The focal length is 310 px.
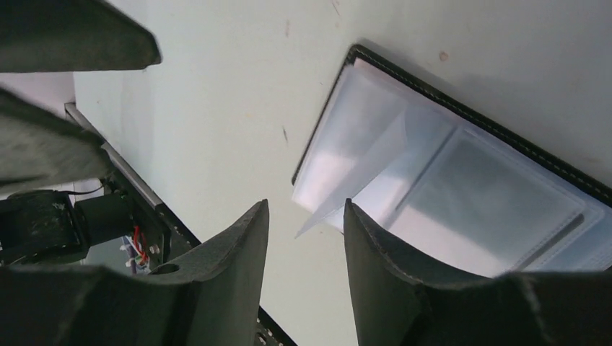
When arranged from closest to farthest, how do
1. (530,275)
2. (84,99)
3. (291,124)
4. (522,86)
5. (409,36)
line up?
(530,275) → (522,86) → (409,36) → (291,124) → (84,99)

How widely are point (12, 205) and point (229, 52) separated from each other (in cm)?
30.5

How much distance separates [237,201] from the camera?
0.923ft

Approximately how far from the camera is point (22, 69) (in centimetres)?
12.1

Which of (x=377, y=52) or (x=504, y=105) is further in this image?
(x=377, y=52)

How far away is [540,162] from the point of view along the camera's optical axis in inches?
5.09

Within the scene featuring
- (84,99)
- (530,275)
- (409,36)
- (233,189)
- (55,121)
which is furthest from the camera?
(84,99)

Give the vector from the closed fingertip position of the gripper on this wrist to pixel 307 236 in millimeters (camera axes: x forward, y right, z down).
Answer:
(82, 1, 30)

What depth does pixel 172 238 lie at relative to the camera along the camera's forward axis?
0.38 meters

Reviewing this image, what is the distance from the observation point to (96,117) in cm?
48.8

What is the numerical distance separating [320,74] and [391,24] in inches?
2.04

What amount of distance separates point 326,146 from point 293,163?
0.05m

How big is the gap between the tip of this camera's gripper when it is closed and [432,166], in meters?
0.07

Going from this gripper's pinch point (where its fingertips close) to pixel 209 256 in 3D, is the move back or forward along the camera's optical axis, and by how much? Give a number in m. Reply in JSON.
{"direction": "back", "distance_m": 0.066}

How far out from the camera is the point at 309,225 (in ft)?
0.70

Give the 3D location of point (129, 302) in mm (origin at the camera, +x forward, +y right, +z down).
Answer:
(39, -23, 16)

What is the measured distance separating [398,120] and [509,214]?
6.8 cm

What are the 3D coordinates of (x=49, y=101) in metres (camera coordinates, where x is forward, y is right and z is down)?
(0.571, -0.481, -0.132)

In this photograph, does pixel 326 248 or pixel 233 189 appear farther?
pixel 233 189

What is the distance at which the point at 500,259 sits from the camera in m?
0.14

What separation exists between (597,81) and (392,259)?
0.11 meters

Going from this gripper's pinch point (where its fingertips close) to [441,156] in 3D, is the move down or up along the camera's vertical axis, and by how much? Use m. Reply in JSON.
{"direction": "up", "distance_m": 0.025}

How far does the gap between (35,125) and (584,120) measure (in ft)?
0.58

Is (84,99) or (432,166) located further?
(84,99)

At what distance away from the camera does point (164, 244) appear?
1.270ft

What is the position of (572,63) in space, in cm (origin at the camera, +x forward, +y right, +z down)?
(11.8, 10.1, -4.2)

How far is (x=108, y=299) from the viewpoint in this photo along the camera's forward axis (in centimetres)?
3.5
